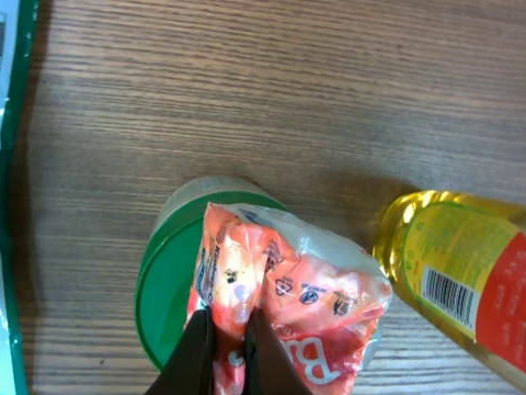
Horizontal move in the image needed to bring the package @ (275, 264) to the small barcode label: right.
Shifting the small barcode label @ (450, 296) onto where the bottle @ (480, 259) is means going, along the camera's axes, 5 mm right, 17 mm up and 10 mm back.
Judged by distance to the camera, the bottle versus the package is farther.
